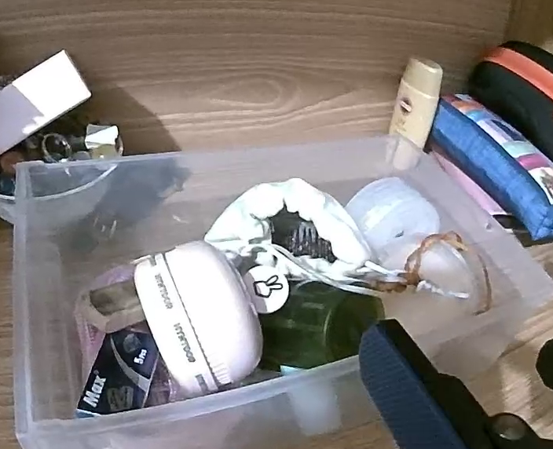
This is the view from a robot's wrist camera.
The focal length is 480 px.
Operator: Next: the dark green bottle at (313,323) or point (412,173), which is closer to the camera?
Robot: the dark green bottle at (313,323)
Operator: 0.3 metres: is point (265,246) farther than that from the camera? (Y/N)
Robot: N
Operator: Using depth, how far is point (412,173) from point (290,329)?
Robot: 0.176 metres
